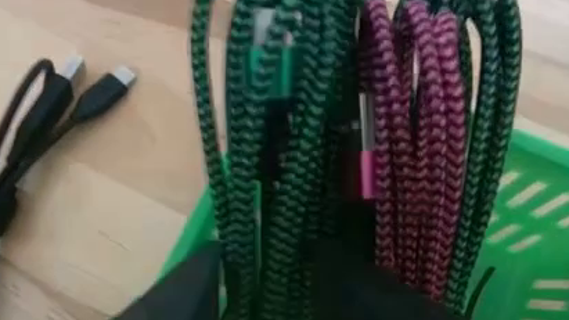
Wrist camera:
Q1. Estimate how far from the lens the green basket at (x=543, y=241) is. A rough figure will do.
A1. 0.15 m

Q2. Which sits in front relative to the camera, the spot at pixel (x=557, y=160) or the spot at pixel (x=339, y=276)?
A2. the spot at pixel (x=339, y=276)

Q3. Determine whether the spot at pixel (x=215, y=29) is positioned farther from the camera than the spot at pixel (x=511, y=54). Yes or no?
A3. yes

